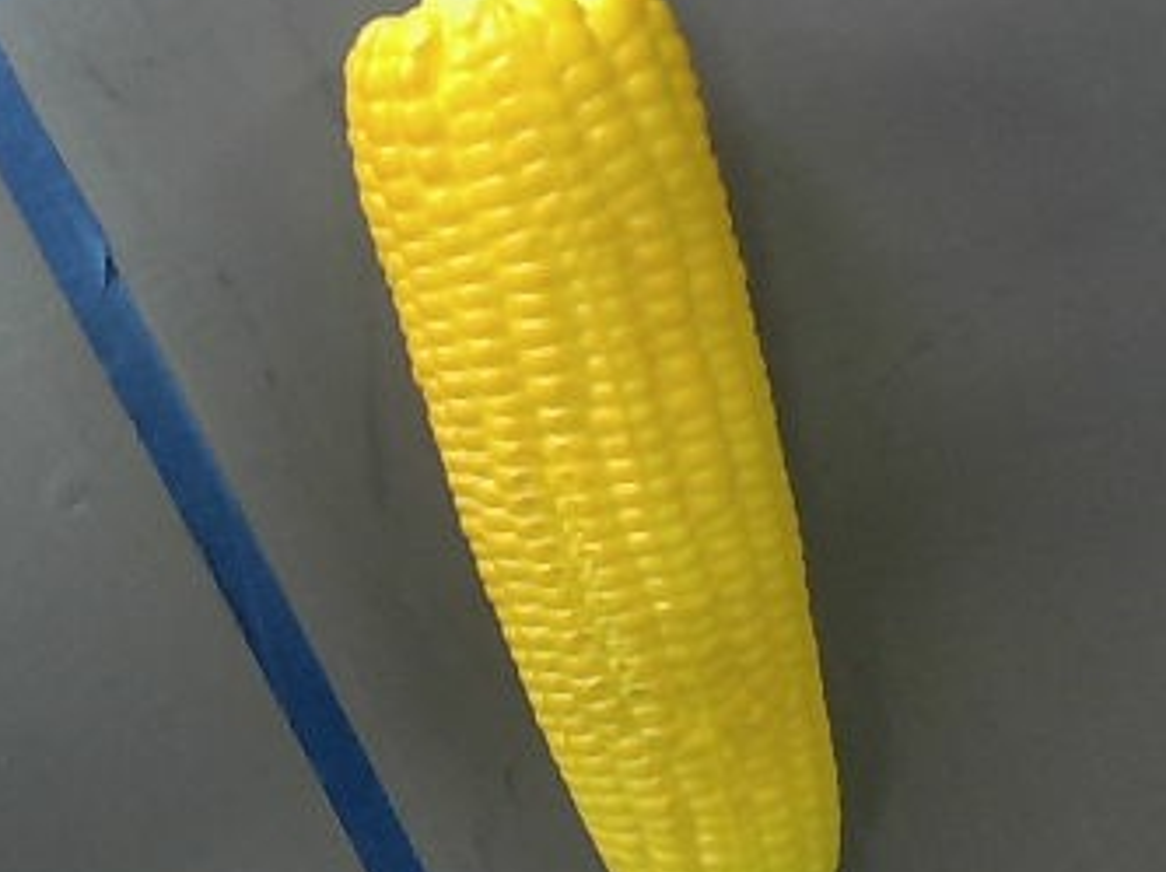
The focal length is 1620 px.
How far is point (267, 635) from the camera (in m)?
0.283
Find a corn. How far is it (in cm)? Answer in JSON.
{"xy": [544, 201], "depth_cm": 21.9}
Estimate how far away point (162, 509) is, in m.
0.277
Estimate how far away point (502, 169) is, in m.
0.219
